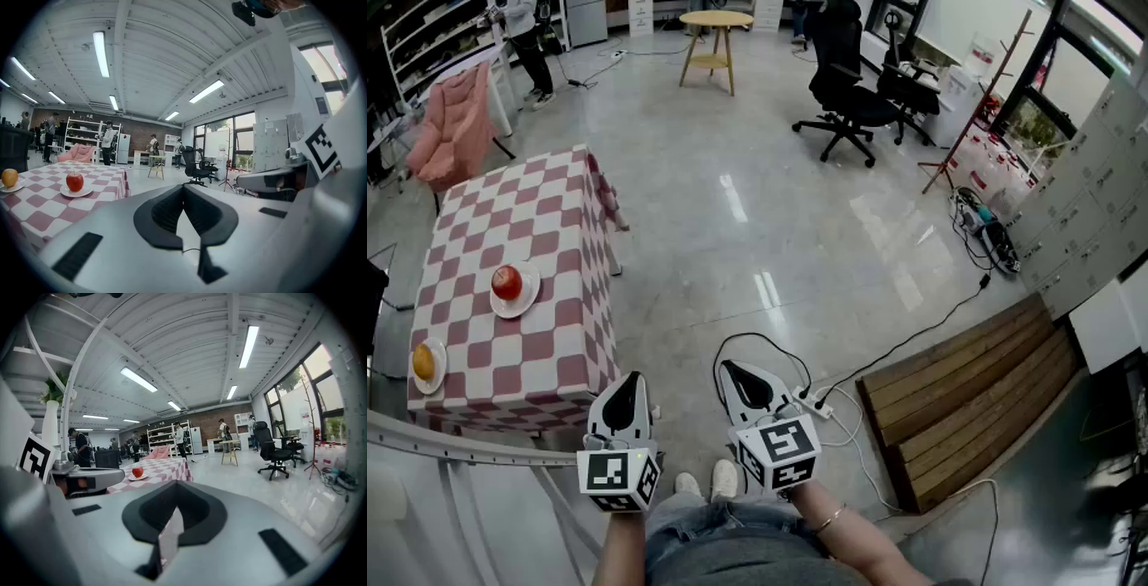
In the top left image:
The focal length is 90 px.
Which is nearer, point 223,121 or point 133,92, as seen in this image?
point 133,92

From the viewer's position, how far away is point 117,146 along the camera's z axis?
353.9 cm

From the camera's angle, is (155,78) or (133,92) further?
(133,92)

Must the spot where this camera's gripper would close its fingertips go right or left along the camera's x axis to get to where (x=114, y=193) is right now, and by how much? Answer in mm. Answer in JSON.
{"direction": "left", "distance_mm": 298}

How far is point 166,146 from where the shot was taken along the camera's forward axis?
540.8cm

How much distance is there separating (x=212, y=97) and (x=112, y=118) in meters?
4.86

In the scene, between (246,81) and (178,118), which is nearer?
(246,81)

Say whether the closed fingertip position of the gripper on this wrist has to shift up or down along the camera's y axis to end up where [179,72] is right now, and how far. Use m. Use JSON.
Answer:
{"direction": "up", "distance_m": 1.851}

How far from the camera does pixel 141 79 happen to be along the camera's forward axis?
202.1 cm

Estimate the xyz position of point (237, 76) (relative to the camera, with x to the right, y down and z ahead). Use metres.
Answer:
(1.428, -1.723, 1.652)

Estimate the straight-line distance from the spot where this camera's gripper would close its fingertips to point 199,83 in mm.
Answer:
2509

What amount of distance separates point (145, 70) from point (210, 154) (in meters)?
4.10

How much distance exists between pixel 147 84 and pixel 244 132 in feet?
12.48

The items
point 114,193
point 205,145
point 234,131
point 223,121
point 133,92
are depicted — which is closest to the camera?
point 114,193

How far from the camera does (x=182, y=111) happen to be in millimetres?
4139

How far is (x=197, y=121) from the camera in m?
4.91

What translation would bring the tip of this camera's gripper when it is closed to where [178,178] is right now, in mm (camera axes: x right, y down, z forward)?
(-131, 1103, 2645)

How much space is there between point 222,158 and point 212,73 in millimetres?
2501

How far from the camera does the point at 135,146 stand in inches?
173.92

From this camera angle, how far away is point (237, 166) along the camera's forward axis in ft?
9.80

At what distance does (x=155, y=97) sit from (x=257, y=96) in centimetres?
363.5

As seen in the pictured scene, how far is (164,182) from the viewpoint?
2.31 m

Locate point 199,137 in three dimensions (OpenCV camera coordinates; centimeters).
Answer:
(95.8, -37.1, 484.2)

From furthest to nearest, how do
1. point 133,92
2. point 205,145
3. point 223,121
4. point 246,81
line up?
point 205,145 → point 223,121 → point 133,92 → point 246,81

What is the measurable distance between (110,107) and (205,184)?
507.4cm

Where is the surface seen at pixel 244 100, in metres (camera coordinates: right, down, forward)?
(2.235, -1.591, 2.560)

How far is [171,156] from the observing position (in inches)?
202.90
